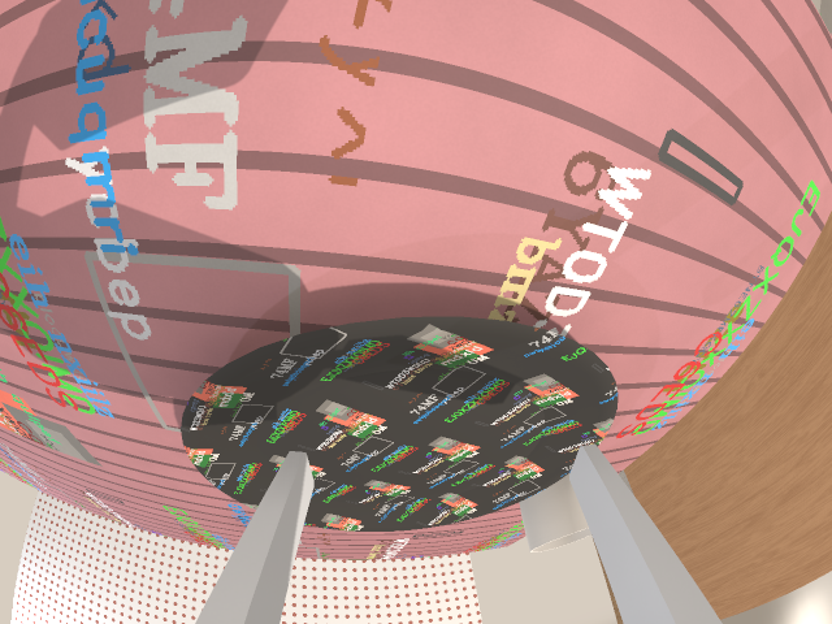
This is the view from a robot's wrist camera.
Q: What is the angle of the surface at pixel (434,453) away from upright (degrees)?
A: 90 deg
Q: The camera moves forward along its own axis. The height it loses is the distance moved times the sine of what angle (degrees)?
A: 49 deg
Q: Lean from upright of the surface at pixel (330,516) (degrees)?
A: 69 deg
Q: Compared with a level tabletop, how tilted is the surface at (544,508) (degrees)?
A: 88 deg
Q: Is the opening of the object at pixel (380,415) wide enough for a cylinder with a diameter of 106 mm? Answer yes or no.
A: Yes
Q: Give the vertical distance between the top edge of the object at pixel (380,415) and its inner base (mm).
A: 11 mm
